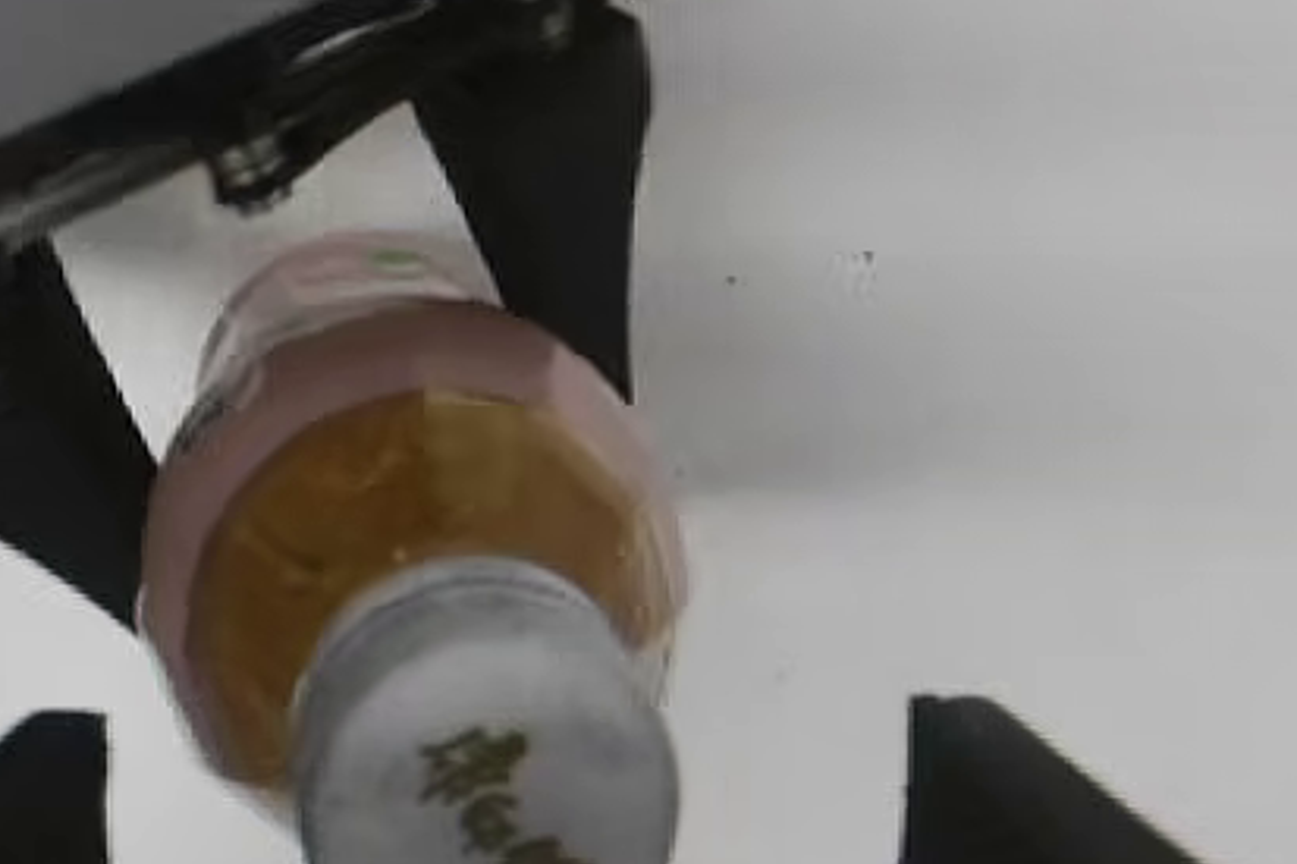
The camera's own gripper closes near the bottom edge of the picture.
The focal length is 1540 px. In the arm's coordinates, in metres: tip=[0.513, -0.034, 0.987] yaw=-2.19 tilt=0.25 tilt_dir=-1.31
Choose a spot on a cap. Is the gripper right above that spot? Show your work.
Cap: at (488, 774)
Going straight down, the gripper lands at: (517, 822)
Gap right in the picture ≈ -0.003 m
Gap up in the picture ≈ 0.008 m
Picture right, in the arm's axes = (cos(yaw), sin(yaw)) = (cos(-2.19), sin(-2.19)) = (-0.580, -0.814)
Picture up, in the arm's axes = (-sin(yaw), cos(yaw)) = (0.814, -0.580)
Move = gap right × picture right + gap up × picture up = -0.003 × (-0.580, -0.814) + 0.008 × (0.814, -0.580) = (0.008, -0.002) m
New position = tip + move = (0.513, -0.034) + (0.008, -0.002) = (0.521, -0.036) m
Distance to move = √(0.008² + (-0.002)²) = 0.008 m
Lined up (within 0.02 m)? 0.008 < 0.02, so yes
